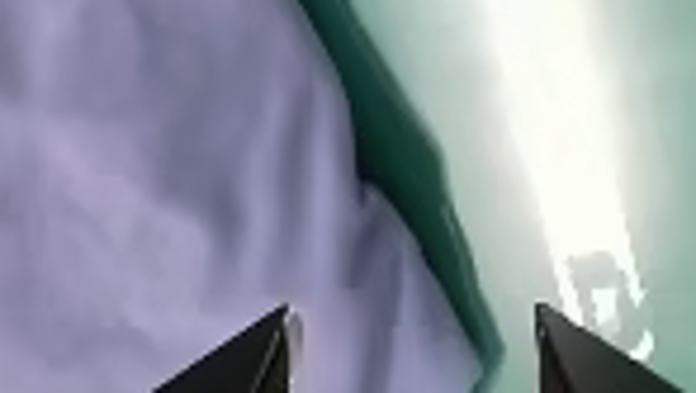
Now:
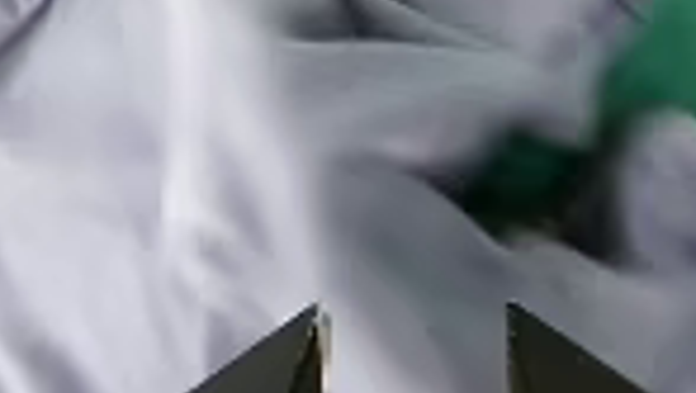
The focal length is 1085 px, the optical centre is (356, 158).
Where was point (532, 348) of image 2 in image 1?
on the gripper
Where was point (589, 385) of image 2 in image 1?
on the gripper
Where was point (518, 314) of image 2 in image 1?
on the gripper
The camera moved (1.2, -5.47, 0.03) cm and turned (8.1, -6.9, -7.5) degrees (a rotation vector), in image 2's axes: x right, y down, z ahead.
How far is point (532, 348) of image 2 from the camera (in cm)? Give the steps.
Same point in image 1: it moves with the camera, so can't triangulate
Depth by eye ≈ 17.4 cm
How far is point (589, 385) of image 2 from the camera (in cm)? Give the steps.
Same point in image 1: it moves with the camera, so can't triangulate
Depth by eye ≈ 15.8 cm
